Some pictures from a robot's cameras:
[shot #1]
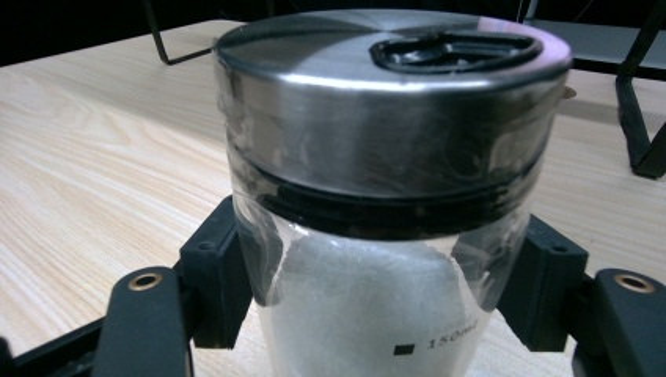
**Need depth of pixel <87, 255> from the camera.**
173 mm

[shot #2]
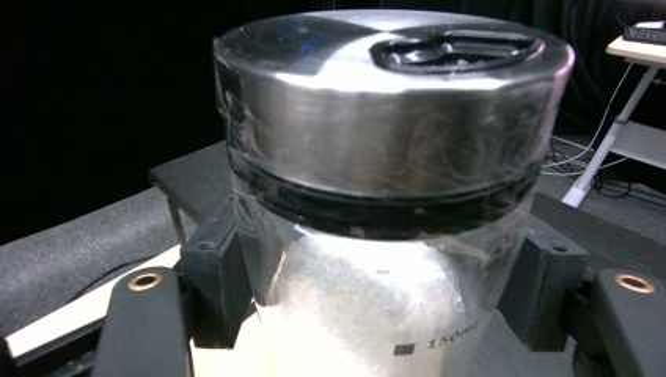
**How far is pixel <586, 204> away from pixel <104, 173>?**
1941 mm

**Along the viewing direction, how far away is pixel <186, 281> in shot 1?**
69 mm

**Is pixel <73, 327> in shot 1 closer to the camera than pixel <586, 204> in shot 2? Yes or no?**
Yes

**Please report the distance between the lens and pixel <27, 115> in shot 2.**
961 mm

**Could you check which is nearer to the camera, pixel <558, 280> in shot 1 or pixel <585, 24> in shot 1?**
Pixel <558, 280> in shot 1

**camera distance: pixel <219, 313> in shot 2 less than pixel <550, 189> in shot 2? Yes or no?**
Yes

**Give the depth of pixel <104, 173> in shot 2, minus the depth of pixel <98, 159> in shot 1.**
926 mm

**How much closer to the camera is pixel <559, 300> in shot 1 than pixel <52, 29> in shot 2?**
834 mm

